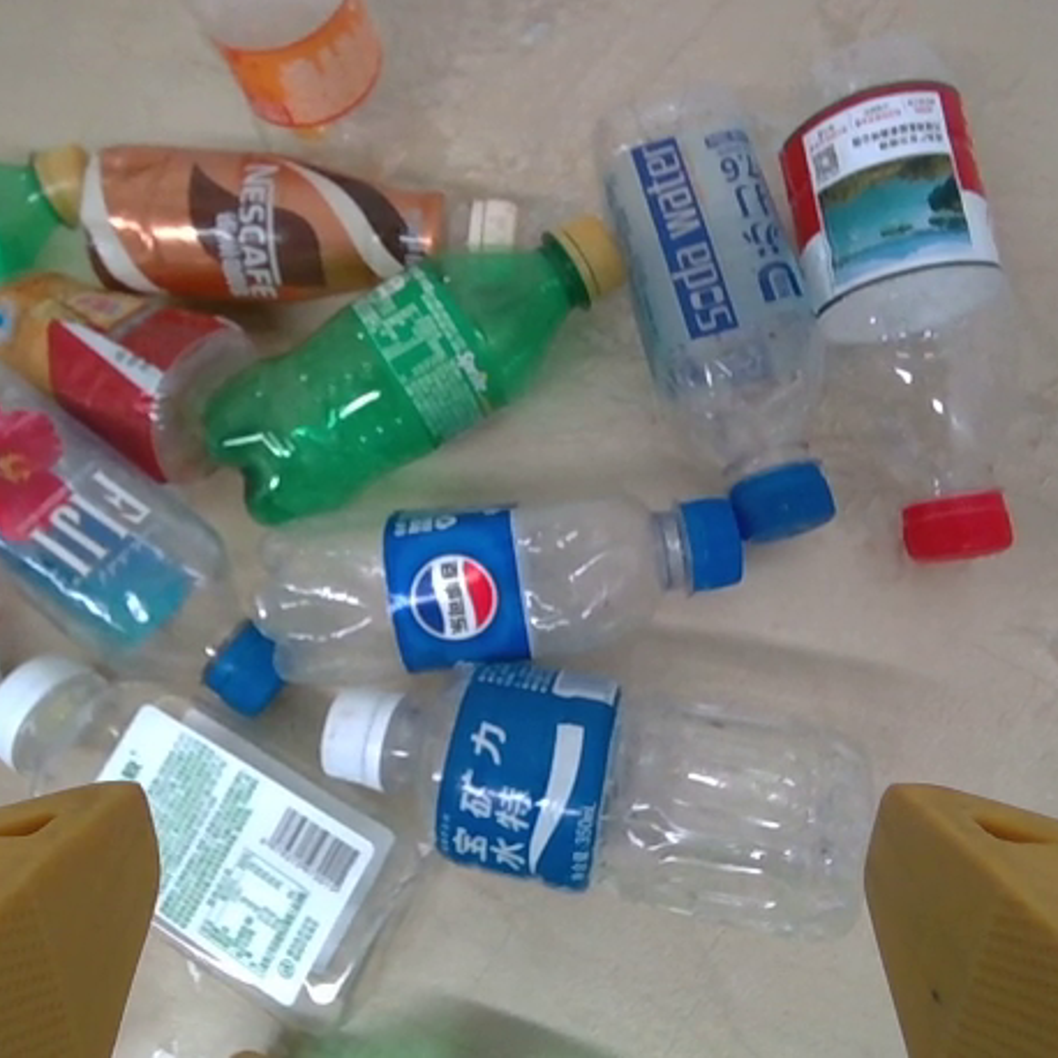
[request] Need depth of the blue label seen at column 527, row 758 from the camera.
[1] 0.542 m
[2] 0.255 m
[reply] [2]
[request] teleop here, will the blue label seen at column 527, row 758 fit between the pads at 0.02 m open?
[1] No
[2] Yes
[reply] [1]
